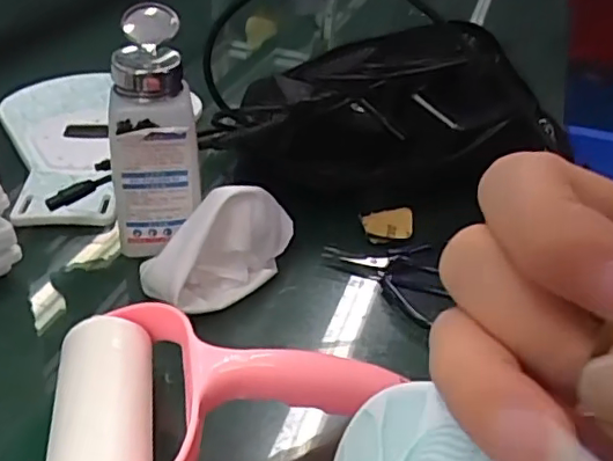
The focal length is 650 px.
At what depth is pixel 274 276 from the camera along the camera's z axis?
41.5 cm

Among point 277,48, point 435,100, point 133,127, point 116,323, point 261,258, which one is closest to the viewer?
point 116,323

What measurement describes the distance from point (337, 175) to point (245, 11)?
94.0 cm

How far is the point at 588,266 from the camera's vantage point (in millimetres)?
107

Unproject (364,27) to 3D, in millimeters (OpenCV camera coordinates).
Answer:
(144, -500, 1595)

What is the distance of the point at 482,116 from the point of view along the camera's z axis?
50.5cm

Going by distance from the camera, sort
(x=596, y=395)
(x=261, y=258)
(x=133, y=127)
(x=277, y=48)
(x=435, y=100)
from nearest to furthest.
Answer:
(x=596, y=395)
(x=133, y=127)
(x=261, y=258)
(x=435, y=100)
(x=277, y=48)

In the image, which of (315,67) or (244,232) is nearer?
(244,232)

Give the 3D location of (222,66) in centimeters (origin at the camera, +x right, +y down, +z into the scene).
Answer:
(-19.7, -38.5, 152.2)

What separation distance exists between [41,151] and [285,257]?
0.238 meters

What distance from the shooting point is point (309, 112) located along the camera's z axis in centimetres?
44.9

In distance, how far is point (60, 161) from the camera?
0.507 m

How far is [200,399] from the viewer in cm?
27.0

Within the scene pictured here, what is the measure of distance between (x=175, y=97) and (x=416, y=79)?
20.5 centimetres

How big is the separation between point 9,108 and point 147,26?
9.96 inches

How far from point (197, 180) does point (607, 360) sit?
1.050 feet

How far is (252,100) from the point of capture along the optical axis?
59.5 centimetres

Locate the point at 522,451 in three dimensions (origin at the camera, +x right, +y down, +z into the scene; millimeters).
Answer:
(32, 33, 96)

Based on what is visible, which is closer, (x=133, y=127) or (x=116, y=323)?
(x=116, y=323)

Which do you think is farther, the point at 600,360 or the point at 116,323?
the point at 116,323

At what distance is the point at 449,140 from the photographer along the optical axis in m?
0.474

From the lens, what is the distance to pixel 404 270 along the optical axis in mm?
430

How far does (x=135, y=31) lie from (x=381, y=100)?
0.646ft
